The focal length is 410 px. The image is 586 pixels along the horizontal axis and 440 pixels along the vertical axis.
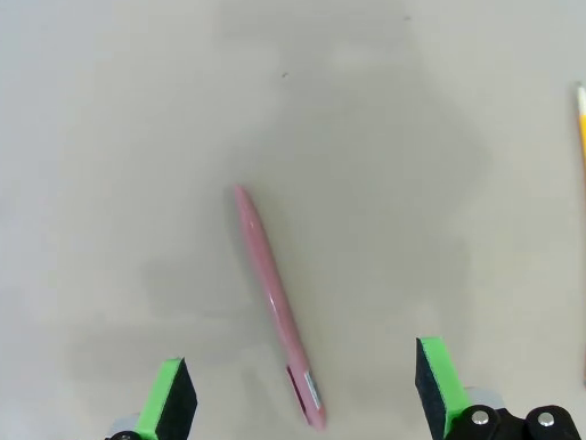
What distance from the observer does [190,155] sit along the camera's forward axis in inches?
7.05

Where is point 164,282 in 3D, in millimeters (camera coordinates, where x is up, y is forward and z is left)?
(-31, 199, 64)

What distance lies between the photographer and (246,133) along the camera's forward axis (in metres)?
0.17

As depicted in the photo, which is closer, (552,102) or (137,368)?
(552,102)

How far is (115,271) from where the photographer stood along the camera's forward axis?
20.0 centimetres

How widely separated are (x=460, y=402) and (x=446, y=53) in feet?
0.45

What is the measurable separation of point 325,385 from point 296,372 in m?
0.02

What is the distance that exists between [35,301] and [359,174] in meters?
0.20

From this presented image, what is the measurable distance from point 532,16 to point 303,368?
205 mm

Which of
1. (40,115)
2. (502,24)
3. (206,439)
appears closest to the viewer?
(502,24)

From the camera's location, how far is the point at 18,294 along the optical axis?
21.1 cm

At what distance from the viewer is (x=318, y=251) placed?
0.617 ft

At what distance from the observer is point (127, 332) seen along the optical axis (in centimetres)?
21.1

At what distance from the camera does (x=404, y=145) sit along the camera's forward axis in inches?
6.73

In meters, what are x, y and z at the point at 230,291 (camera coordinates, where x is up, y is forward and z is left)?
(-0.035, 0.198, 0.030)

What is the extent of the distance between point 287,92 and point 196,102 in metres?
0.04

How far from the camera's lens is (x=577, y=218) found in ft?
0.57

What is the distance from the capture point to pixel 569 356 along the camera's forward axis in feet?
0.65

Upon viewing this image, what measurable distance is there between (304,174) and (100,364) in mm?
166

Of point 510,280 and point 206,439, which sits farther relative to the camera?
point 206,439

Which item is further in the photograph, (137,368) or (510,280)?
(137,368)

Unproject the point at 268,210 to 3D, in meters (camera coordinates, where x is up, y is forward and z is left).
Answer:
(0.004, 0.184, 0.011)

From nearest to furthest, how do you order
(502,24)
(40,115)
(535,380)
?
(502,24) → (40,115) → (535,380)
